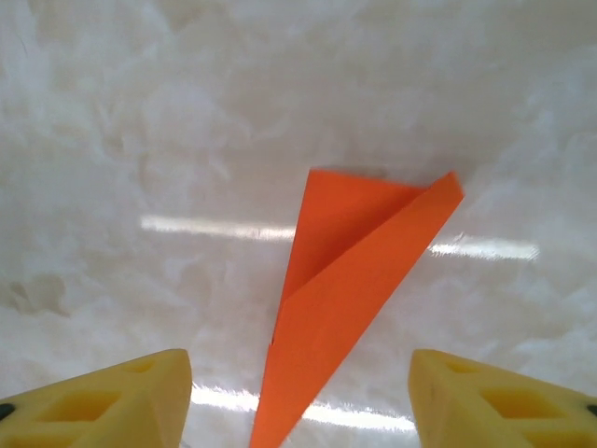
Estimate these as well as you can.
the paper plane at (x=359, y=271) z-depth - 7.5 inches.
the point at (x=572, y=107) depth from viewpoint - 6.9 inches.
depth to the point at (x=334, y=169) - 7.7 inches.
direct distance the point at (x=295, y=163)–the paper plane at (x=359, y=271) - 2.6 inches.
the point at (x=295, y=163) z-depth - 7.8 inches.
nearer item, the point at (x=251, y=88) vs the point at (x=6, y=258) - The point at (x=251, y=88).
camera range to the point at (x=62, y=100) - 8.5 inches.
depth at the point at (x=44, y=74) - 8.6 inches.
